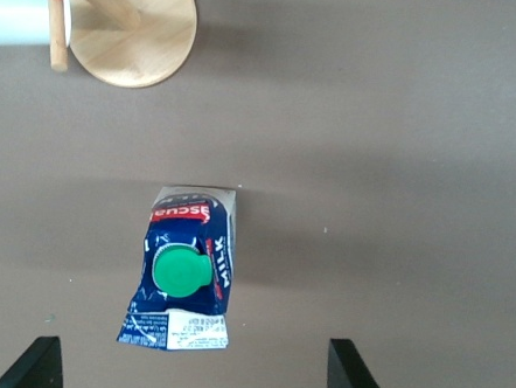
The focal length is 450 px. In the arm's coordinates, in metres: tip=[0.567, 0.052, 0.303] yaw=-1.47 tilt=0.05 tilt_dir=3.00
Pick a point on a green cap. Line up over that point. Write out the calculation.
Green cap: pixel (181, 270)
Where the gripper would land: (209, 268)
Offset right in the image ≈ -0.017 m
Offset up in the image ≈ 0.001 m
Image right, in the arm's axes = (cos(yaw), sin(yaw)) = (cos(-1.47), sin(-1.47)) = (0.101, -0.995)
Image up, in the arm's axes = (-sin(yaw), cos(yaw)) = (0.995, 0.101)
Move = offset right × image right + offset up × image up = -0.017 × (0.101, -0.995) + 0.001 × (0.995, 0.101) = (-0.001, 0.017) m
New position = tip + move = (0.567, 0.052) + (-0.001, 0.017) = (0.566, 0.069) m
Distance to move = √((-0.001)² + 0.017²) = 0.017 m
Lined up before moving (within 0.02 m)? 0.017 < 0.02, so yes
